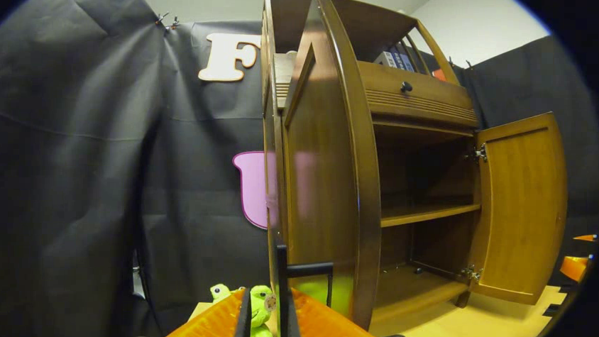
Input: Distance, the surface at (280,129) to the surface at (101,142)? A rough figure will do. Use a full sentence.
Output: The estimated distance from the surface at (101,142) to the surface at (280,129) is 0.40 m.
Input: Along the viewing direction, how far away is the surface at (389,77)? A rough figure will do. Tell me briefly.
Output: The surface at (389,77) is at a depth of 0.44 m.
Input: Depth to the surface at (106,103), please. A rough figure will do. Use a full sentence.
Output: Judging by eye, the surface at (106,103) is 0.38 m from the camera.
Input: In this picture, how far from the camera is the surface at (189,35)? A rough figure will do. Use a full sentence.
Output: Looking through the camera, the surface at (189,35) is about 0.74 m away.
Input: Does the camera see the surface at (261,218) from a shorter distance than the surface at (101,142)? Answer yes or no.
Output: No.
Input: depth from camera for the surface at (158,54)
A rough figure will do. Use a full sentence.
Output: From the lens, the surface at (158,54) is about 0.63 m away.
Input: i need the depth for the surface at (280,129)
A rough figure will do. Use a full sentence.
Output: The range from the camera to the surface at (280,129) is 0.39 m.
